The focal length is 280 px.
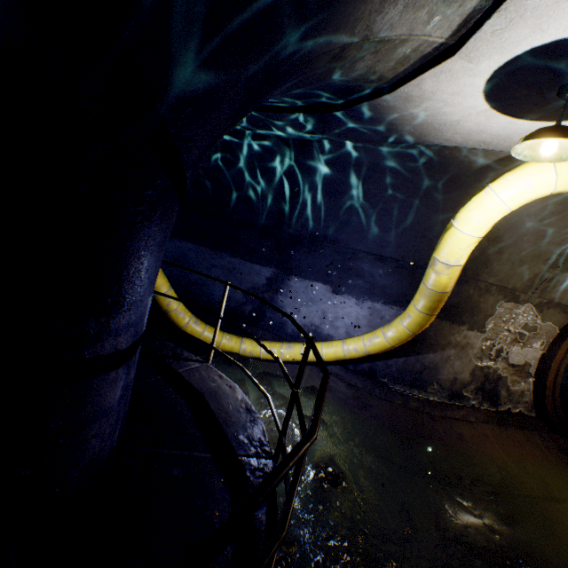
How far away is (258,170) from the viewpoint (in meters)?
6.21

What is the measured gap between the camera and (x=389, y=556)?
3.05 meters

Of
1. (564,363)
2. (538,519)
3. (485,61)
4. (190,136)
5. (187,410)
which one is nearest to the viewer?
(190,136)

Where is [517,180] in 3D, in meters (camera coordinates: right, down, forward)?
(2.55, -1.13, 3.10)

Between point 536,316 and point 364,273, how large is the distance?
3.48 meters

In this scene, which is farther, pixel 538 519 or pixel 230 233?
pixel 230 233

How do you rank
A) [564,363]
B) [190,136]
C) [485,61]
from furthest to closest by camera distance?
[564,363] > [485,61] > [190,136]

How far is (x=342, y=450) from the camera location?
4598 millimetres

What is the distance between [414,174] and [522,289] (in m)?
3.20

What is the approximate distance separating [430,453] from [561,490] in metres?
2.35

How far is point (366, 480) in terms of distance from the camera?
161 inches

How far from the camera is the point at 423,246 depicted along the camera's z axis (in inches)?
208

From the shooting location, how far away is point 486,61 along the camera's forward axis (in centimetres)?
222

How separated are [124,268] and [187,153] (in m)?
0.83

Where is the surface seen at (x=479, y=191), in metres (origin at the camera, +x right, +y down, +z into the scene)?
(2.37, -1.12, 3.44)

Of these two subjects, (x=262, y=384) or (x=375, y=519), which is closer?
(x=375, y=519)

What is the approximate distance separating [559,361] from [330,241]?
205 inches

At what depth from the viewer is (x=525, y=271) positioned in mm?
5199

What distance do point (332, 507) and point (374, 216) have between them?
4675 millimetres

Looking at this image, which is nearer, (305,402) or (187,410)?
(187,410)

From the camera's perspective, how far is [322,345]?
5.96 m

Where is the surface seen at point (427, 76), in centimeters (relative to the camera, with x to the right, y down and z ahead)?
(129, -187, 256)

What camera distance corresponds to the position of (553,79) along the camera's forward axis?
2.22m
